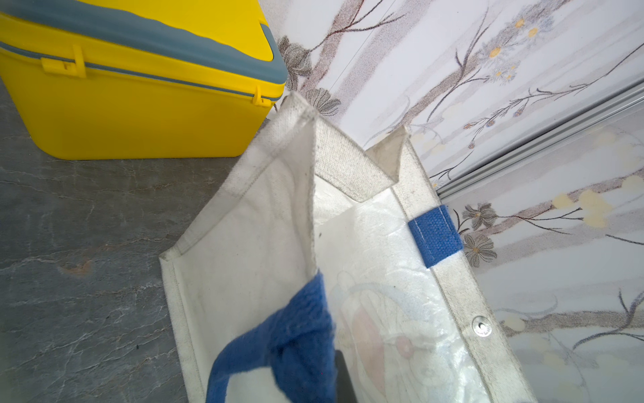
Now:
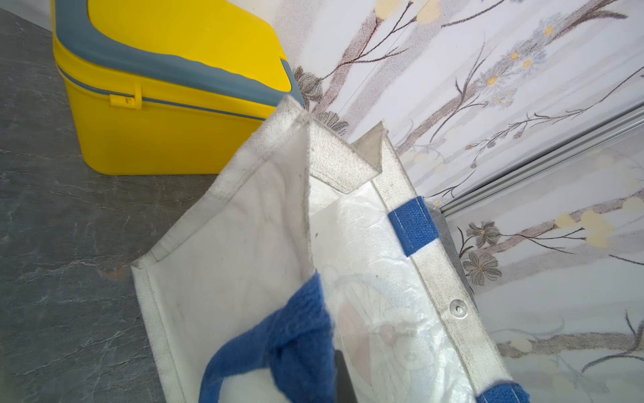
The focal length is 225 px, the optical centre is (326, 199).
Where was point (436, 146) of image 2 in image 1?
[434, 126]
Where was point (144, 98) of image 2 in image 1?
[88, 63]
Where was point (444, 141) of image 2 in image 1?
[442, 120]
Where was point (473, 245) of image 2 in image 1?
[469, 227]
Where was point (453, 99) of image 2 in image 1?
[453, 73]
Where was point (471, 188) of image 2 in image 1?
[468, 170]
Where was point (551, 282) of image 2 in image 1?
[547, 263]
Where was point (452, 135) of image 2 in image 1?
[451, 113]
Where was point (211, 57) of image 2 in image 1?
[173, 16]
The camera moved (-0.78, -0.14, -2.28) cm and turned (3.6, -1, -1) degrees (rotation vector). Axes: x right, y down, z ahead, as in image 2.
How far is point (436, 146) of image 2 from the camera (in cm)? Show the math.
In image 1: (434, 126)
Lens distortion: small
With the camera's turn undone = (434, 126) rotated by (-3.6, 1, 1) degrees = (438, 143)
Shift in y = 143 − 146 = -3 px, too small to triangulate
Estimated depth ≈ 62.2 cm
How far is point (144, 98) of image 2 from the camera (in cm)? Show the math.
In image 1: (88, 63)
Lens distortion: small, but non-square pixels can throw off triangulation
Estimated depth ≈ 18.3 cm
